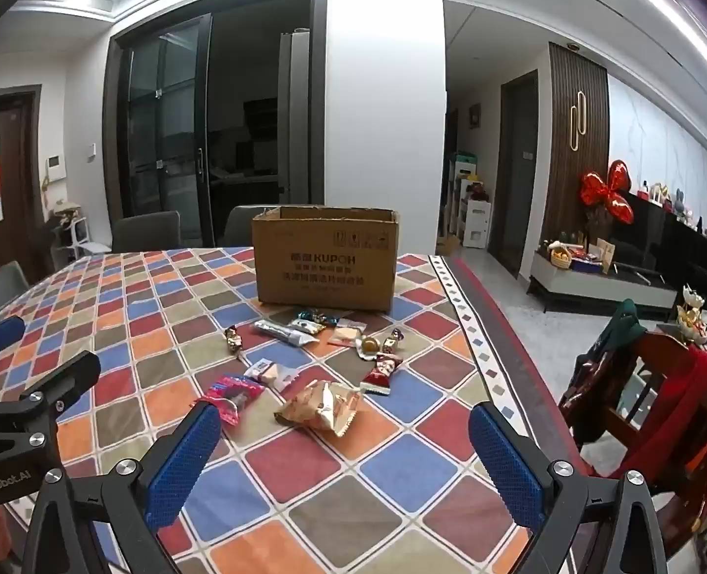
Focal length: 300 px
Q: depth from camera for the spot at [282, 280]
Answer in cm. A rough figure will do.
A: Around 49 cm.
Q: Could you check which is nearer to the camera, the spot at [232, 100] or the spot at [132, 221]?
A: The spot at [132, 221].
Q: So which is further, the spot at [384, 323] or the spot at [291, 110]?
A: The spot at [291, 110].
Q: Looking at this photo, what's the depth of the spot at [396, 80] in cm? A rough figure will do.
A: Around 123 cm.
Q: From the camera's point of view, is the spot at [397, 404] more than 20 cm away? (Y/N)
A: Y.
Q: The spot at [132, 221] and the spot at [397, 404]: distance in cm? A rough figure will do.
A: Around 117 cm.
